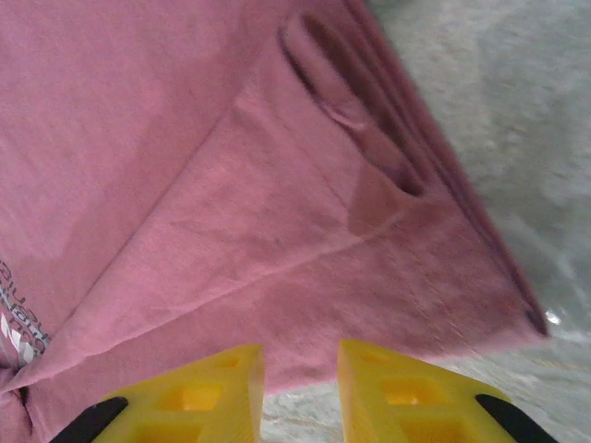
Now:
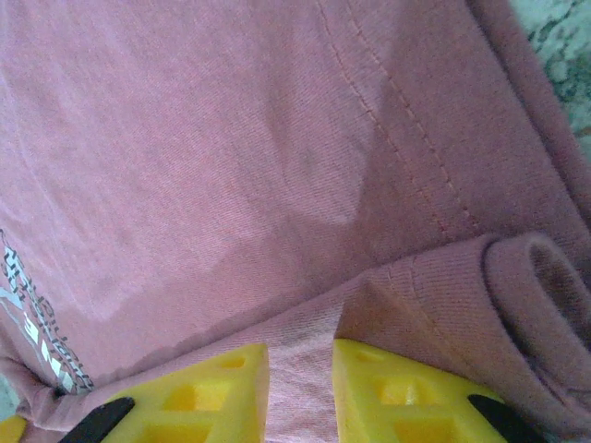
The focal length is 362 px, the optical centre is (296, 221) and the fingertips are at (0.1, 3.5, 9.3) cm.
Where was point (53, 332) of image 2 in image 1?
[11, 297]
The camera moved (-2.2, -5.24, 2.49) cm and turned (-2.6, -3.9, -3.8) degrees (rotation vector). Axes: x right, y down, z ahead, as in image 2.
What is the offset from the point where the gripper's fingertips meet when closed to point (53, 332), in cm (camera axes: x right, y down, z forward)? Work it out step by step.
Same point in image 1: (11, 297)
Lens distortion: small
Corrected for the turn = (11, 297) rotated by (2.6, 3.9, 3.8) degrees = (47, 260)
Disparity in y = 260 - 332 = -72 px
Pixels from centre = 260 - 221 = 39 px
Depth = (focal length × move down - pixels from centre × move ahead) / disparity = (362 × (-5.24) - 39 × 2.49) / (-72) = (-1896.88 - 97.11) / (-72) = -1993.99 / (-72) = 27.7 cm
Right of the camera ≈ -18.9 cm
Down from the camera ≈ 8.6 cm
From the fingertips = (right, down, depth) - fingertips = (-18.9, 8.6, 27.7) - (0.1, 3.5, 9.3) = (-19.0, 5.1, 18.4) cm
Between the fingers? no
